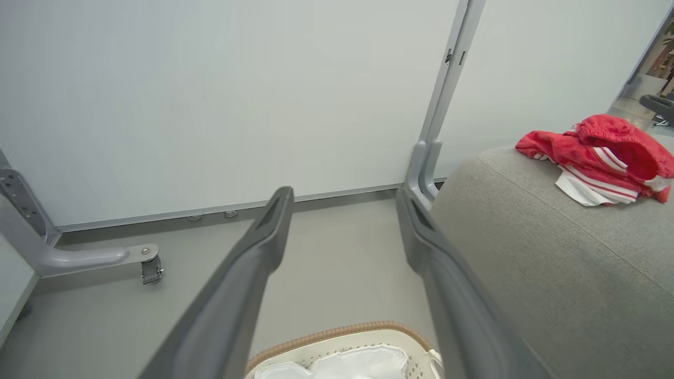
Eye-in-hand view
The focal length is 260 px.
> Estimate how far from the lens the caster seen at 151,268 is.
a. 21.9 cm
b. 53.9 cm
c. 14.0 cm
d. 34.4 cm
b
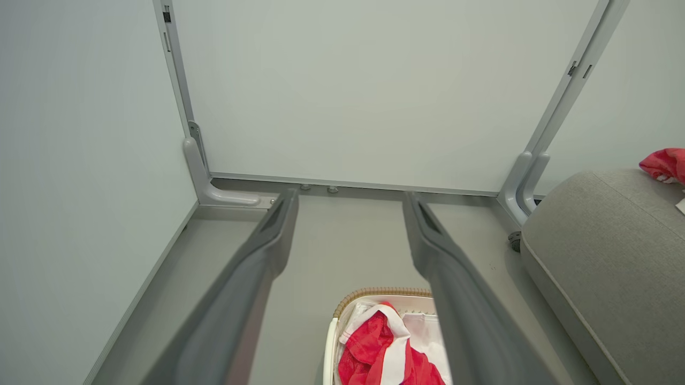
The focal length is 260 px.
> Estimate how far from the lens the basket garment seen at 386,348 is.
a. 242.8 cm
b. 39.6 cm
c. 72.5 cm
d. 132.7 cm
b
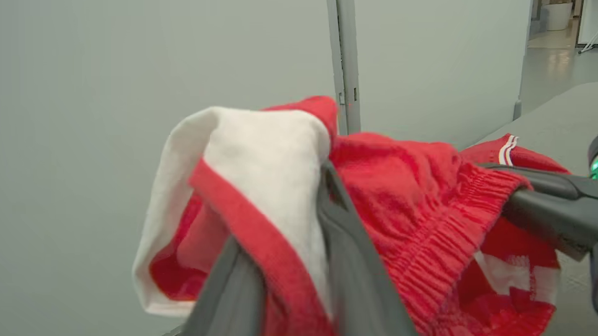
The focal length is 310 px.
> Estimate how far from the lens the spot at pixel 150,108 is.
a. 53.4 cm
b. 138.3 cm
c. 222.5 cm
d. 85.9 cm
a
